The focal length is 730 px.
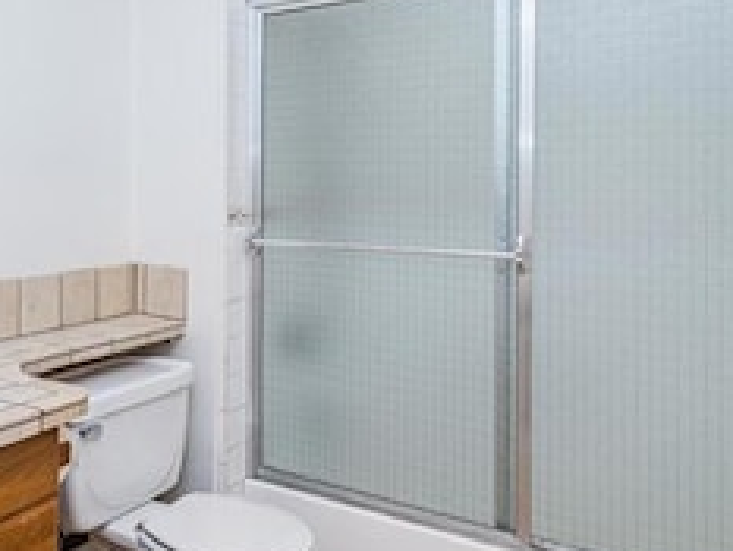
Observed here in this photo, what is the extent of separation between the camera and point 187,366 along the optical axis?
6.59 ft

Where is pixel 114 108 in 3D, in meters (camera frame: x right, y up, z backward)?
(-0.77, 0.51, -2.10)

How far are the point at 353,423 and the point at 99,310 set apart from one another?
790 mm

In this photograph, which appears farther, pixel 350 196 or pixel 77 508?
pixel 350 196

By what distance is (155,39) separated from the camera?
2132 mm

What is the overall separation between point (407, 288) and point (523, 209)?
376mm

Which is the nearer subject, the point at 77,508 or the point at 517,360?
the point at 77,508

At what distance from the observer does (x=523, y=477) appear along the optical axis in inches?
81.6

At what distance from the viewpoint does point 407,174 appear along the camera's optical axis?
2112 millimetres

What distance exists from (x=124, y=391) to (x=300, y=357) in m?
0.66

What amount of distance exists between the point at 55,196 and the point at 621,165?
141 cm

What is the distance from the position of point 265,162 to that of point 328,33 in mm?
428

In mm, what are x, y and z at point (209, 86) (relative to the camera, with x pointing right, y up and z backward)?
(-469, 561, -2106)

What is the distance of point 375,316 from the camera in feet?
7.26

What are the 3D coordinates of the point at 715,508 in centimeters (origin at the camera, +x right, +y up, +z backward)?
(68, -46, -196)

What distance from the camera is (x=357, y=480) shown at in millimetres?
2244

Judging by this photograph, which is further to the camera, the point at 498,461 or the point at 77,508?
the point at 498,461

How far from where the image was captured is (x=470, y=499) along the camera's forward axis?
7.01 ft

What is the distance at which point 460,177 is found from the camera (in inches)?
81.2

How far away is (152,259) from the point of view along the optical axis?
2.22m

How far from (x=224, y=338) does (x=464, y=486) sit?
71 centimetres
